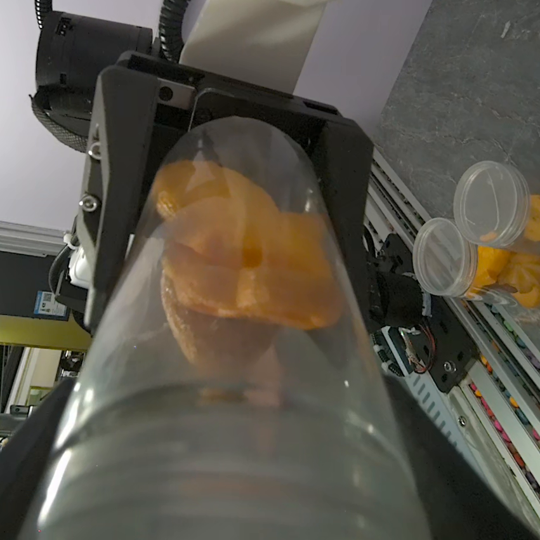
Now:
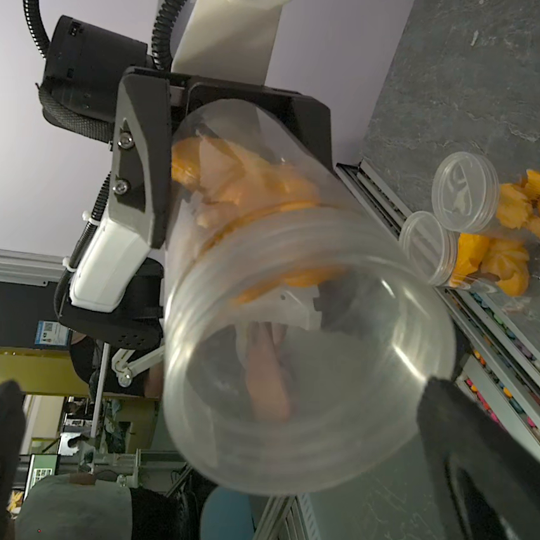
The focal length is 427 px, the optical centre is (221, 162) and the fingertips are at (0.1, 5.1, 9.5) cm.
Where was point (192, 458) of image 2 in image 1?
out of view
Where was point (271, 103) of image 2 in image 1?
[297, 126]
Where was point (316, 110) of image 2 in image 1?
[357, 145]
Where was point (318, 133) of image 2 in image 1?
[351, 181]
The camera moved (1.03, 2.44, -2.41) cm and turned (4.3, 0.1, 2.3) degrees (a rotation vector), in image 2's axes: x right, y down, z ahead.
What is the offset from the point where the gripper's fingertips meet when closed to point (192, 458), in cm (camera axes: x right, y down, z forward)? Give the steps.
Same point in image 1: out of view, so can't triangulate
Depth ≈ 9.6 cm
Right of the camera ≈ -0.7 cm
Down from the camera ≈ 6.2 cm
Offset = (right, down, depth) − fingertips = (-0.7, 6.2, 9.6) − (0.1, 5.1, 9.5) = (-0.8, 1.1, 0.1) cm
Between the fingers? maybe
